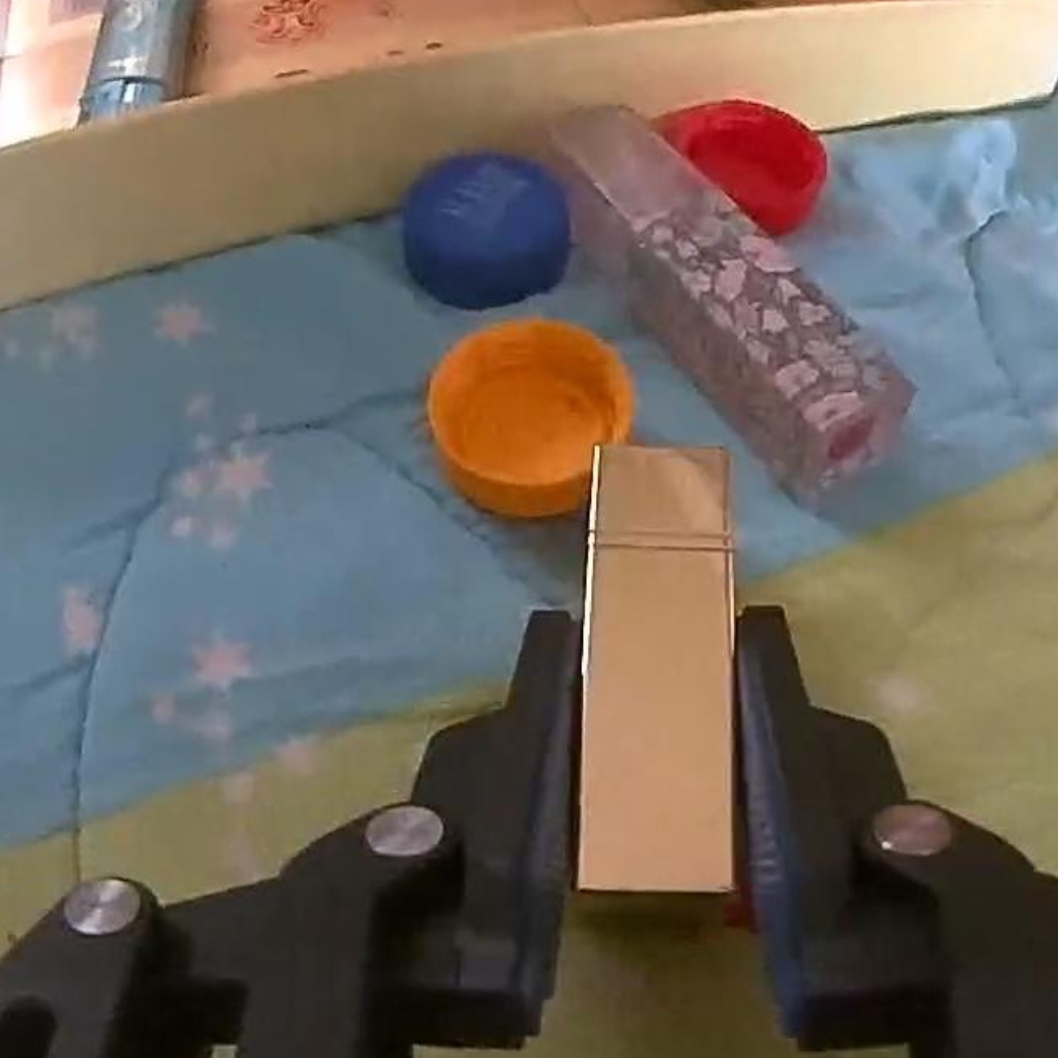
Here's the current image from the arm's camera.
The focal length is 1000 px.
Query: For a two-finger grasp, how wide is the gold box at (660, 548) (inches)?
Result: 0.7 in.
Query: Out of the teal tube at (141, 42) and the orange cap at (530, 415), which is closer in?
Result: The orange cap.
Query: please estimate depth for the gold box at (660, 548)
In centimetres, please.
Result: 11.9 cm.
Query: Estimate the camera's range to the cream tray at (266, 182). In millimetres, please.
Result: 163 mm.
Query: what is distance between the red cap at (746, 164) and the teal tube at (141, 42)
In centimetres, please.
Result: 13.4 cm.
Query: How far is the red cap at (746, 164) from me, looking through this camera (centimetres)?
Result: 19.8 cm.
